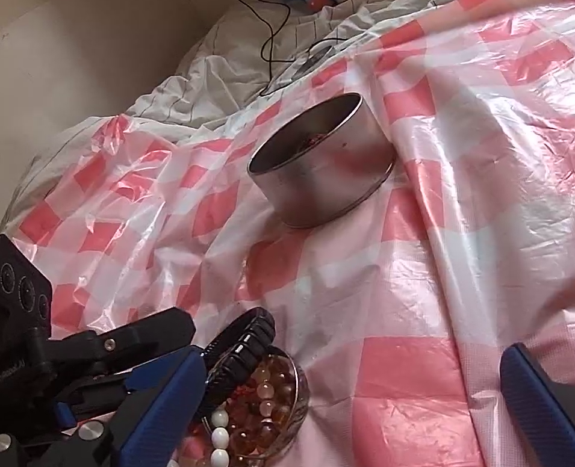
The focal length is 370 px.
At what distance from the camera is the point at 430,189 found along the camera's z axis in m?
0.17

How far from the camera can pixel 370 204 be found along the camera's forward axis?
0.23 meters

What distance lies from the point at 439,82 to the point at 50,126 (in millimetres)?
968

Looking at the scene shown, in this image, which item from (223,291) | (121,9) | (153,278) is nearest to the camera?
(223,291)

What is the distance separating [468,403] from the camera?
0.319ft

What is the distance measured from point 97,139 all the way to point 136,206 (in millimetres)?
166

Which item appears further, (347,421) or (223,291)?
(223,291)

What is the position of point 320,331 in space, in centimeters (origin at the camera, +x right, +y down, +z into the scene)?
(1.5, 4.7, 17.3)

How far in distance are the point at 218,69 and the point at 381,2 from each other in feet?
1.39

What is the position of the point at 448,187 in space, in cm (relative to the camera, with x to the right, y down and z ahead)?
(7.6, -2.3, 16.4)

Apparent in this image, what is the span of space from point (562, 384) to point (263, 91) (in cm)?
83.7

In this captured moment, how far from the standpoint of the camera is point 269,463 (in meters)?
0.13

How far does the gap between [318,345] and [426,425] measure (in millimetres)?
72

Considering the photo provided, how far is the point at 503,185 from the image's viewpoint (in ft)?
0.47

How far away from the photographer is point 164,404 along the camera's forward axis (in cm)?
9.0

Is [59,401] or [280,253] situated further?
[280,253]

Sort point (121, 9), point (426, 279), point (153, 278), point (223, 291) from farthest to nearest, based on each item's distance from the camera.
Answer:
point (121, 9) > point (153, 278) > point (223, 291) > point (426, 279)

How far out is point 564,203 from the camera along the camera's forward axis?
11.7 centimetres

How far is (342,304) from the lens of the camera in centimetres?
17.5

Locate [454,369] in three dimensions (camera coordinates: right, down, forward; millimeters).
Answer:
(55, 46, 110)

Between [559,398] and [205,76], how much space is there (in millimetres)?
914

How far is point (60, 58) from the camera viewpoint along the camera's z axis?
0.85m
